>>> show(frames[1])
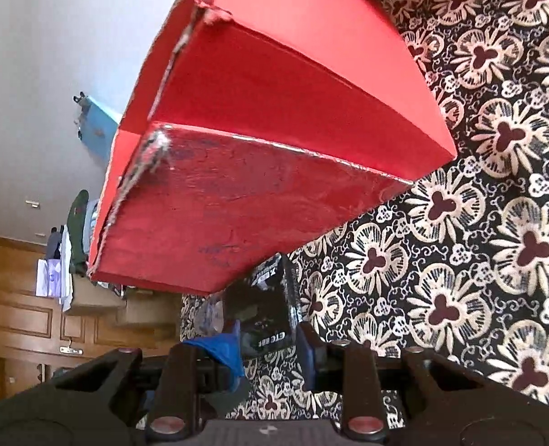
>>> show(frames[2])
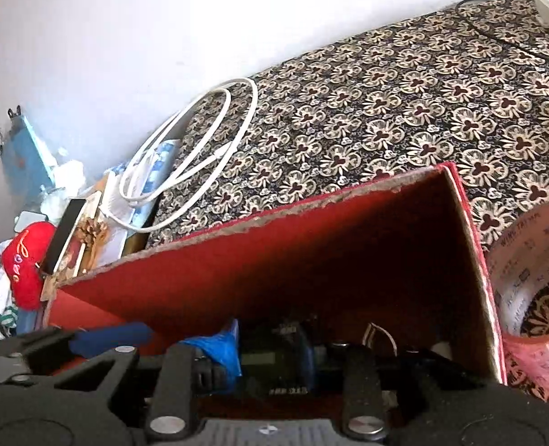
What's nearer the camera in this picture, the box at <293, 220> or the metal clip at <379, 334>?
box

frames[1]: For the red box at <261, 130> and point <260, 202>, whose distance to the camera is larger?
point <260, 202>

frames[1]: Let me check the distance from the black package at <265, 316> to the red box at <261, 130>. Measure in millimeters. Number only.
134

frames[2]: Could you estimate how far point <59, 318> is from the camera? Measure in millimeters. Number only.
225

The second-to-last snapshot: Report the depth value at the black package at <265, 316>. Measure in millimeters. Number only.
216

